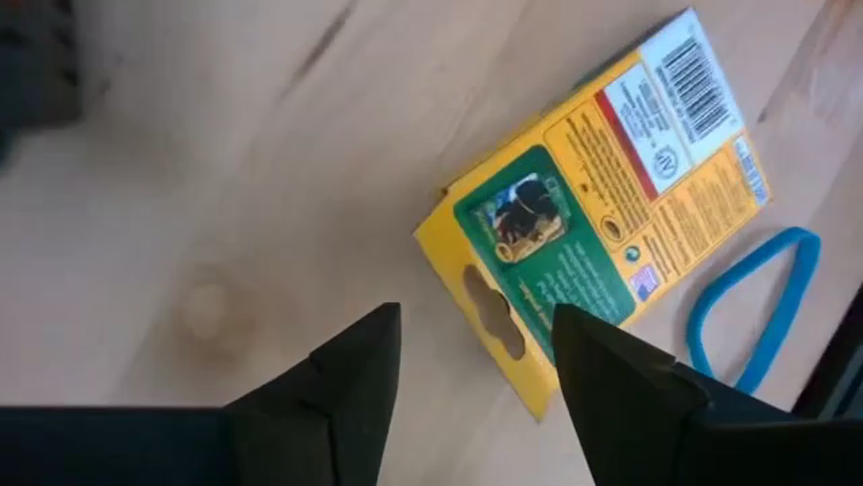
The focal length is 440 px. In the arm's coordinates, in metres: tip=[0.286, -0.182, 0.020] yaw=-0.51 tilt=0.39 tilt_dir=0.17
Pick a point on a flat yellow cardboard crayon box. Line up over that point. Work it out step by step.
Flat yellow cardboard crayon box: at (593, 203)
Where the gripper would land: (463, 314)
Error right in the image ≈ 0.042 m
Error up in the image ≈ 0.029 m
Image right, in the arm's axes = (cos(yaw), sin(yaw)) = (cos(-0.51), sin(-0.51)) = (0.873, -0.488)
Image up, in the arm's axes = (-sin(yaw), cos(yaw)) = (0.488, 0.873)
Move = error right × image right + error up × image up = 0.042 × (0.873, -0.488) + 0.029 × (0.488, 0.873) = (0.051, 0.005) m
Target = tip + move = (0.286, -0.182) + (0.051, 0.005) = (0.337, -0.177) m
Length of the move = √(0.051² + 0.005²) = 0.051 m
Lined up to begin with (within 0.02 m)? 0.051 ≥ 0.02, so no
